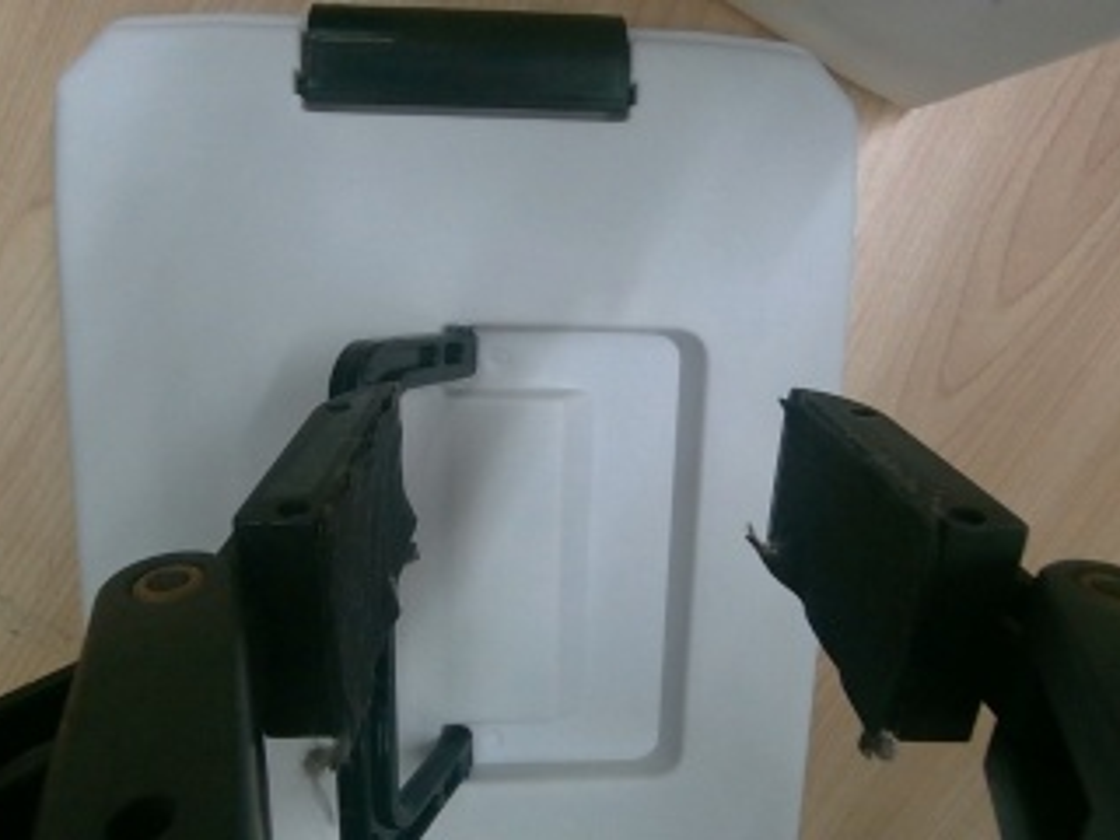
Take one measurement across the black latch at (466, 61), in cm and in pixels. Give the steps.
Actual span: about 6.8 cm
Endpoints: (303, 55), (628, 67)
Span in the image = sqrt((628 - 303)^2 + (67 - 55)^2) = 325 px
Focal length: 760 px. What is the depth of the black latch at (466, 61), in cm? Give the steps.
Depth = focal length * actual span / span in the image = 760 * 6.8 / 325 = 15.9 cm
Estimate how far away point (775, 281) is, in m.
0.172
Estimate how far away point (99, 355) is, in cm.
16.5
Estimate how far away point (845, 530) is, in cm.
8.9
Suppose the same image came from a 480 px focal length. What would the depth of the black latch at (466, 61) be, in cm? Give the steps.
Depth = focal length * actual span / span in the image = 480 * 6.8 / 325 = 10.0 cm
